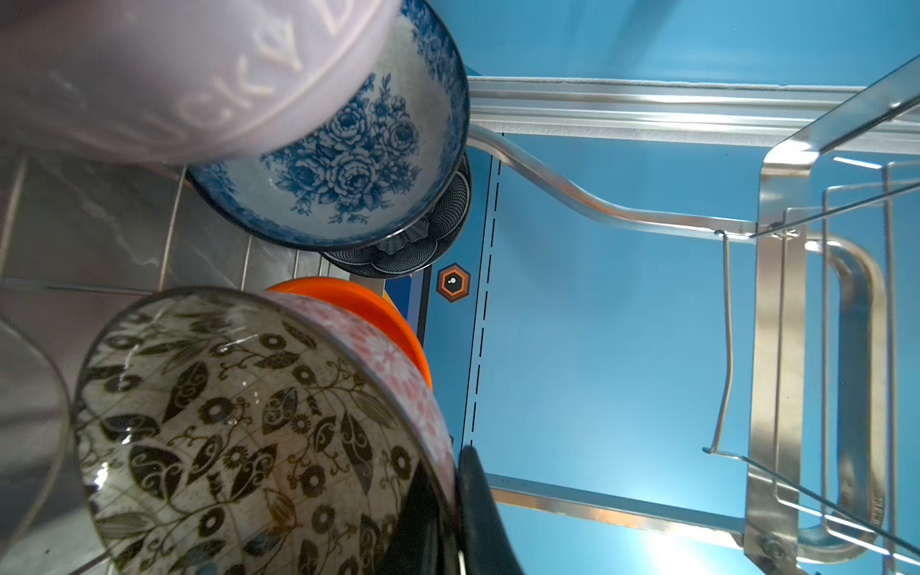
gripper advance to level with the orange bowl at [340, 292] (m) ... 0.074
gripper advance to level with the leaf-patterned bowl at [260, 428] (m) ... 0.021
gripper advance to level with the blue floral bowl at [333, 192] (m) ... 0.111
the blue floral bowl at [333, 192] L/R of the gripper ... left
in-plane offset from the tool axis to the orange bowl at [340, 292] (m; count left and up as positive) ... +0.054, +0.014
sideways offset of the leaf-patterned bowl at [260, 428] from fingertips (m; positive means left) ... +0.071
